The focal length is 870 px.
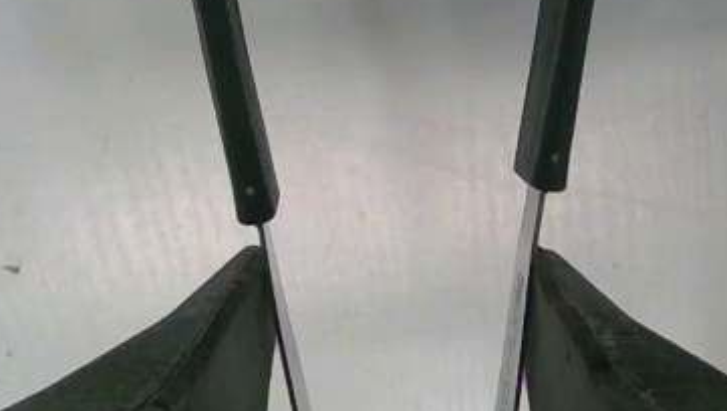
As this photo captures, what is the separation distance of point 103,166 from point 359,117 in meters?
0.065

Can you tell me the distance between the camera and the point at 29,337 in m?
0.241

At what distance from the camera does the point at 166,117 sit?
0.209m

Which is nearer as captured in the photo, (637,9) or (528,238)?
(637,9)

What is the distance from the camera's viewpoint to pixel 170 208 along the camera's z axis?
8.63 inches

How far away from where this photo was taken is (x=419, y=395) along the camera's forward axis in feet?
0.769

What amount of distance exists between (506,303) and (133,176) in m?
0.098

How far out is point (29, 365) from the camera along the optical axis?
24.5 cm

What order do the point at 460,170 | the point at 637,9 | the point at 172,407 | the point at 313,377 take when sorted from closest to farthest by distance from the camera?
the point at 172,407 → the point at 637,9 → the point at 460,170 → the point at 313,377

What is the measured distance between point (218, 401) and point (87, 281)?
0.465 feet

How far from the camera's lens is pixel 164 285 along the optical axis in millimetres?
229

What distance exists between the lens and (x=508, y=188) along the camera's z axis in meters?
0.206

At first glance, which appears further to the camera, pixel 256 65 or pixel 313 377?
pixel 313 377

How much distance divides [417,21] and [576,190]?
5.5cm

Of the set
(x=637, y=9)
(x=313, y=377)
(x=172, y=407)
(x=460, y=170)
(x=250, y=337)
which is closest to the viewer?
(x=172, y=407)

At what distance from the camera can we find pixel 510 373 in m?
0.228

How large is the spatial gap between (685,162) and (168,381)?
0.148 meters

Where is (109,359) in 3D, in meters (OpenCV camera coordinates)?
(-0.028, 0.017, 0.097)

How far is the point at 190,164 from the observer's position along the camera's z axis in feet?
0.701

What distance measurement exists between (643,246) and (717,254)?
1.8cm

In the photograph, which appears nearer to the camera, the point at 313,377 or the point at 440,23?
the point at 440,23

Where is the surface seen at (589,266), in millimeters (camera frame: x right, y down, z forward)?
(56, 15, 213)

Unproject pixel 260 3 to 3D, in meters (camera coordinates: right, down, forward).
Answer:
(-0.023, -0.046, 0.195)
